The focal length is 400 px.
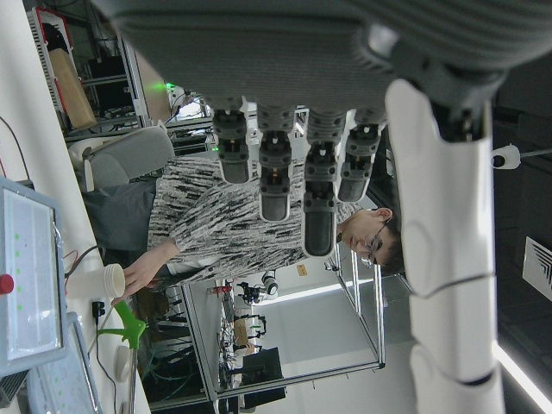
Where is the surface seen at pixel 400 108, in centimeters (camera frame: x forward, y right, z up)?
(8.1, 2.5, 2.0)

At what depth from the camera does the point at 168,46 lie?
3.41 inches

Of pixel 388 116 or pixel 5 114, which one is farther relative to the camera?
pixel 5 114

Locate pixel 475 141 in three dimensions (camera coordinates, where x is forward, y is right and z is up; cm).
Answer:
(7.8, 3.9, 1.2)

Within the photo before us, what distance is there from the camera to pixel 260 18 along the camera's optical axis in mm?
77

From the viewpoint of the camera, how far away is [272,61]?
0.285ft

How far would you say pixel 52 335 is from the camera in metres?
0.690

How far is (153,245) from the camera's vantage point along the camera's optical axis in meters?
1.323

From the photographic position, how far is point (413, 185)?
0.298 ft

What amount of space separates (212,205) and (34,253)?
2.137 ft

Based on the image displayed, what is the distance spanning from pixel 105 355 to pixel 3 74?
74.9 centimetres

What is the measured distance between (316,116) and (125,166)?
171.5 centimetres

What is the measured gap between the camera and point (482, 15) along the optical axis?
2.37 inches

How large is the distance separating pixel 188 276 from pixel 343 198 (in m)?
1.258

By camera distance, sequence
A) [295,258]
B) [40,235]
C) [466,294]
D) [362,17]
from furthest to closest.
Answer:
1. [295,258]
2. [40,235]
3. [466,294]
4. [362,17]

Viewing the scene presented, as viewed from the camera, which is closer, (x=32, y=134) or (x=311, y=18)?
(x=311, y=18)

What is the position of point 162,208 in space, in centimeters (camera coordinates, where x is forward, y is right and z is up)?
(132.1, -38.0, -1.0)

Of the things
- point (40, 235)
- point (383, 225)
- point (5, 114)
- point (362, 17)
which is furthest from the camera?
point (383, 225)

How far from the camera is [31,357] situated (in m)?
0.619

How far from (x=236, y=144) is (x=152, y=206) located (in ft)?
3.914

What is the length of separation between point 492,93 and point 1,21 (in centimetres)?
108.2

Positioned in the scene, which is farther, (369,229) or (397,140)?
(369,229)

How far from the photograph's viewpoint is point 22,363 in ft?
1.949
